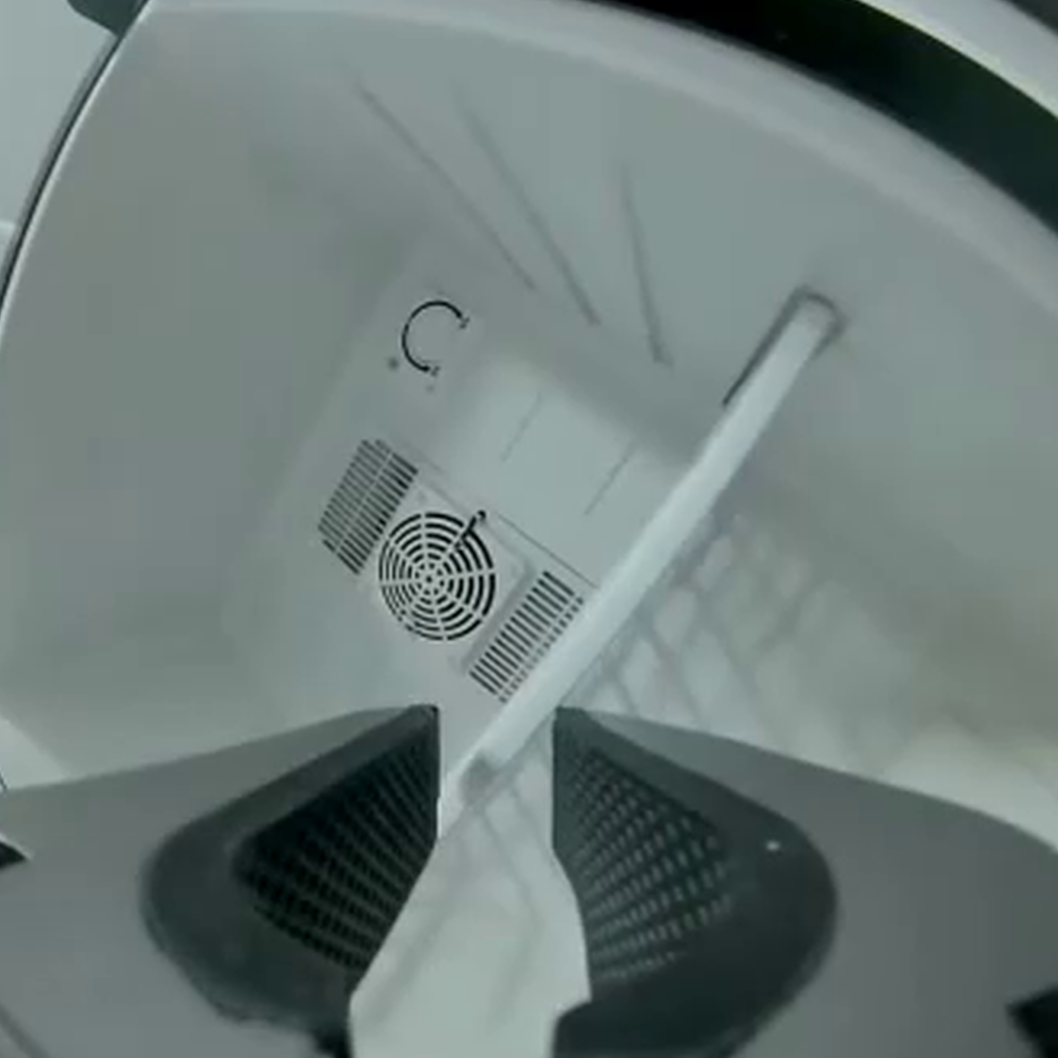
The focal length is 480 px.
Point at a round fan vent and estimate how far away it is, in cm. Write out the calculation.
Position in the image: (438, 577)
Endpoints: (437, 512), (437, 638)
Span in pixels = 638 - 512 = 126 px
Real span ≈ 8.1 cm
Distance from the camera = focal length * real span / span in pixels = 480 * 8.1 / 126 = 30.9 cm
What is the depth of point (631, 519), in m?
0.259
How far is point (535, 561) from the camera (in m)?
0.278
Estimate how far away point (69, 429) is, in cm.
18.4
